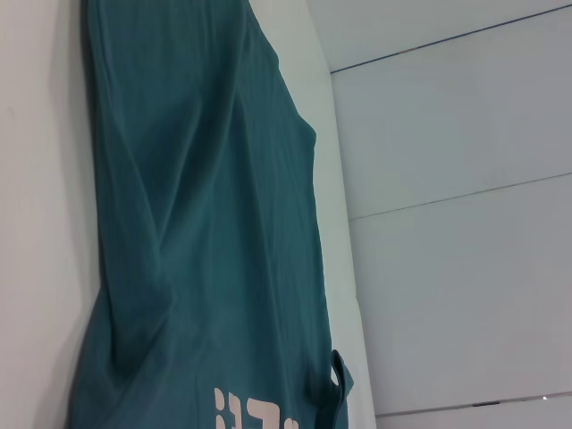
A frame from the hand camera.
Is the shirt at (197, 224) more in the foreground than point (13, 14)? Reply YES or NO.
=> NO
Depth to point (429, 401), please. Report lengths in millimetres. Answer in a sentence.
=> The scene depth at point (429, 401) is 918 millimetres.
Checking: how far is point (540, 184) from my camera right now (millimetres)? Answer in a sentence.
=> Measured from the camera, point (540, 184) is 1012 millimetres away.
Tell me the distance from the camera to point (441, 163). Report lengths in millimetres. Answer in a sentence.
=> The estimated depth of point (441, 163) from the camera is 1097 millimetres.
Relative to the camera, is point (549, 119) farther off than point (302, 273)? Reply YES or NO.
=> YES
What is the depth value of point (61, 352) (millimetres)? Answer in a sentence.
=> Point (61, 352) is at a depth of 216 millimetres.
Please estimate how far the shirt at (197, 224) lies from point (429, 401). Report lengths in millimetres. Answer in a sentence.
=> The vector from the shirt at (197, 224) to point (429, 401) has a length of 714 millimetres.
